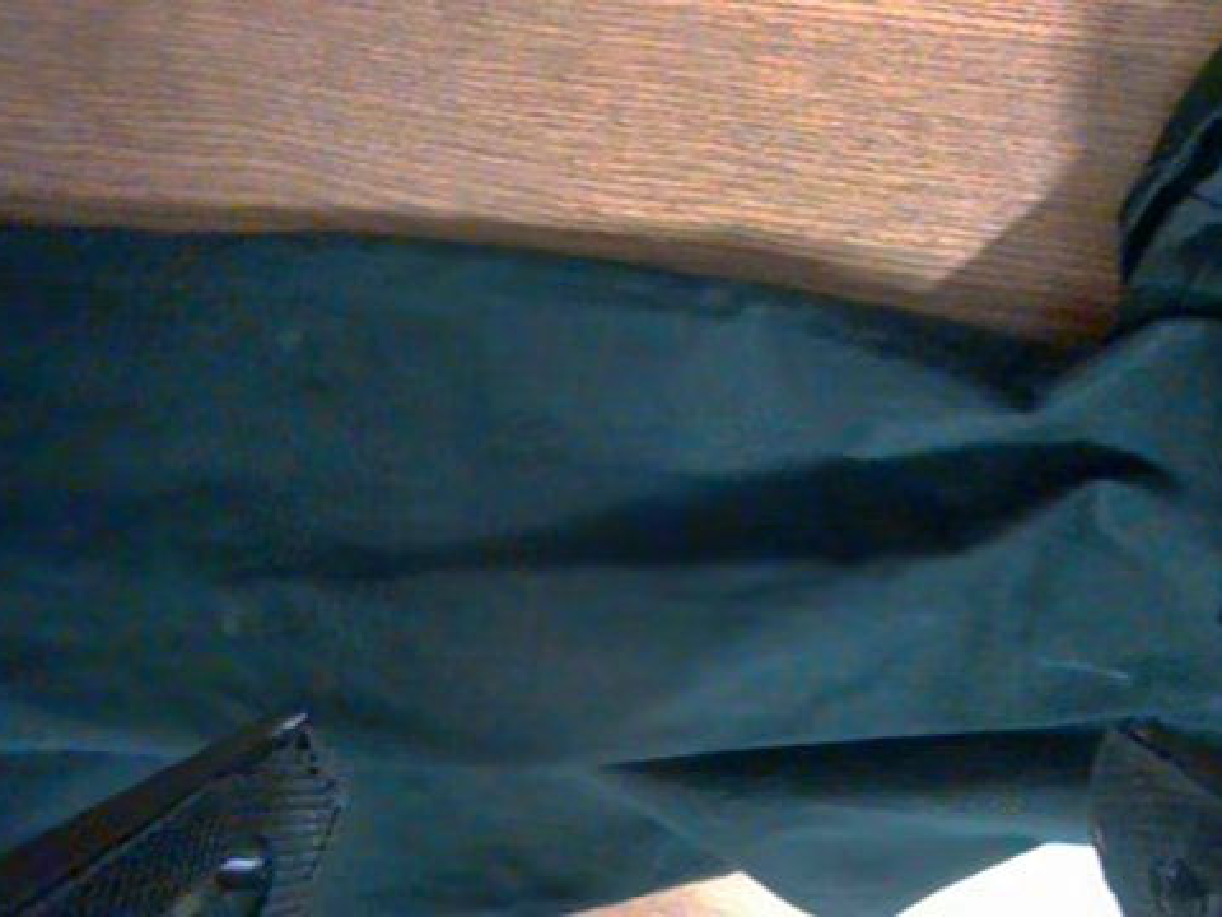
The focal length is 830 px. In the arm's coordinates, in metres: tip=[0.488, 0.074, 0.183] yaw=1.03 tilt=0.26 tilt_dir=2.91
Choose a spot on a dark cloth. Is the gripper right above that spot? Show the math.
Dark cloth: pixel (668, 510)
Where the gripper would land: (760, 462)
Offset right in the image ≈ -0.031 m
Offset up in the image ≈ -0.018 m
Image right, in the arm's axes = (cos(yaw), sin(yaw)) = (cos(1.03), sin(1.03)) = (0.515, 0.857)
Image up, in the arm's axes = (-sin(yaw), cos(yaw)) = (-0.857, 0.515)
Move = offset right · image right + offset up · image up = -0.031 · (0.515, 0.857) + (-0.018) · (-0.857, 0.515) = (-0.001, -0.036) m
Goal = tip + move = (0.488, 0.074) + (-0.001, -0.036) = (0.487, 0.038) m
Length of the move = √((-0.001)² + (-0.036)²) = 0.036 m
Lined up (within 0.02 m)? 0.036 ≥ 0.02, so no
